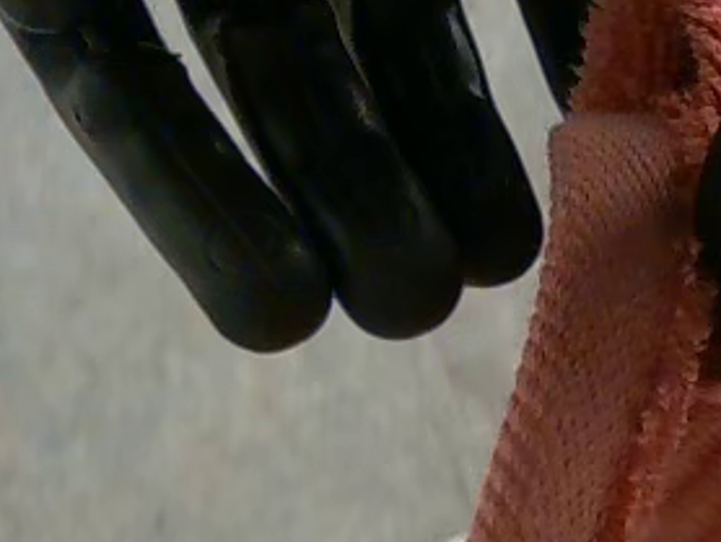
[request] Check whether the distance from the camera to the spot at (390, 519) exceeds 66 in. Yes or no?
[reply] No.
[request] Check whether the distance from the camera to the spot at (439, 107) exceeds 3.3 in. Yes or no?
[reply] Yes.
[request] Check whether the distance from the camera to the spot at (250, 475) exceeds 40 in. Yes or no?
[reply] No.
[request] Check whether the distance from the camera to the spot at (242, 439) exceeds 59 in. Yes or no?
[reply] No.
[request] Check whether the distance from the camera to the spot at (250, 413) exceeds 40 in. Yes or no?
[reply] No.
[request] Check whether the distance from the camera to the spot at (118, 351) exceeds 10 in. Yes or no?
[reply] Yes.
